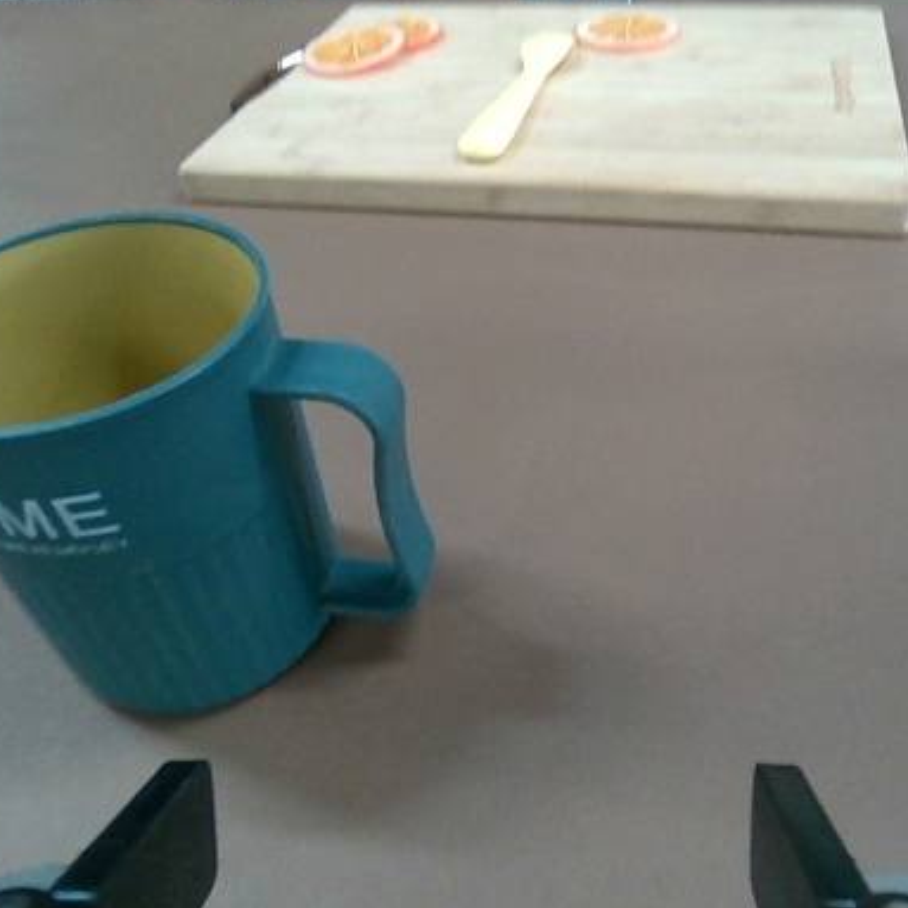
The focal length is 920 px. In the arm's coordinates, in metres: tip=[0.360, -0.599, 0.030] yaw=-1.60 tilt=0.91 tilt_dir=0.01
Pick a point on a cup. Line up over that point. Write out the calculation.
Cup: at (98, 461)
Going straight down, the gripper lands at: (502, 904)
Gap right in the image: about -0.068 m
Gap up in the image: about 0.048 m
Image right, in the arm's axes = (cos(yaw), sin(yaw)) = (cos(-1.60), sin(-1.60)) = (-0.029, -1.000)
Image up, in the arm's axes = (-sin(yaw), cos(yaw)) = (1.000, -0.029)
Move = gap right * image right + gap up * image up = -0.068 * (-0.029, -1.000) + 0.048 * (1.000, -0.029) = (0.050, 0.067) m
Target = tip + move = (0.360, -0.599) + (0.050, 0.067) = (0.410, -0.532) m
Distance to move = sqrt(0.050^2 + 0.067^2) = 0.084 m
Lined up already (within 0.02 m)? 0.084 >= 0.02, so no
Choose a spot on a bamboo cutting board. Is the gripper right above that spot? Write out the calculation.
Bamboo cutting board: at (724, 117)
Going straight down, the gripper lands at: (502, 904)
Gap right in the image: about 0.099 m
Gap up in the image: about 0.352 m
Image right, in the arm's axes = (cos(yaw), sin(yaw)) = (cos(-1.60), sin(-1.60)) = (-0.029, -1.000)
Image up, in the arm's axes = (-sin(yaw), cos(yaw)) = (1.000, -0.029)
Move = gap right * image right + gap up * image up = 0.099 * (-0.029, -1.000) + 0.352 * (1.000, -0.029) = (0.349, -0.109) m
Target = tip + move = (0.360, -0.599) + (0.349, -0.109) = (0.709, -0.708) m
Distance to move = sqrt(0.349^2 + (-0.109)^2) = 0.366 m
Lined up (within 0.02 m)? 0.366 >= 0.02, so no
